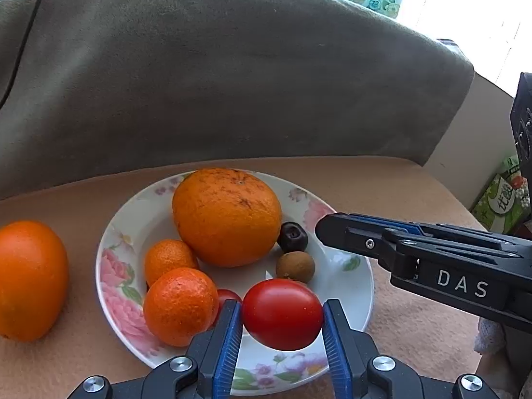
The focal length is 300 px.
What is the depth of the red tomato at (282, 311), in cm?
11.8
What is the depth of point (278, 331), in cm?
10.8
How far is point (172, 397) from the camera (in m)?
0.065
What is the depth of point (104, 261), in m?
0.153
